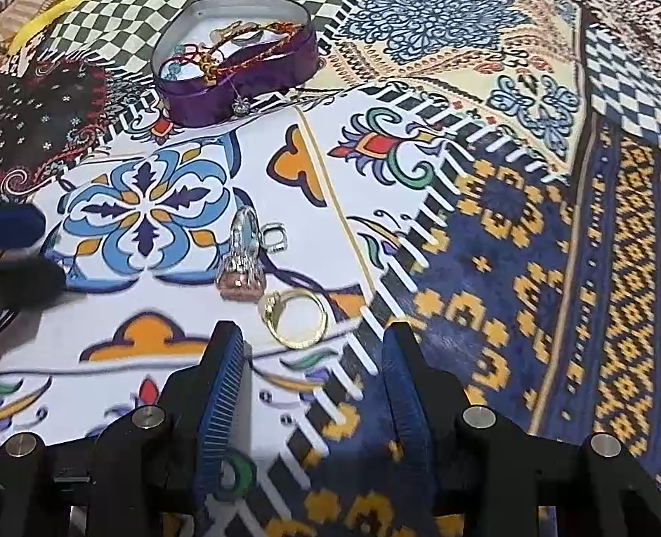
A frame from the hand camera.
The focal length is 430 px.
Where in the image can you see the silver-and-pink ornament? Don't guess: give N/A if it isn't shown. <245, 257>
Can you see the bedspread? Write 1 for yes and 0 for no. 1
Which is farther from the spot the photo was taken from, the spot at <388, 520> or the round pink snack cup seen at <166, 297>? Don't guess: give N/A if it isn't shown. N/A
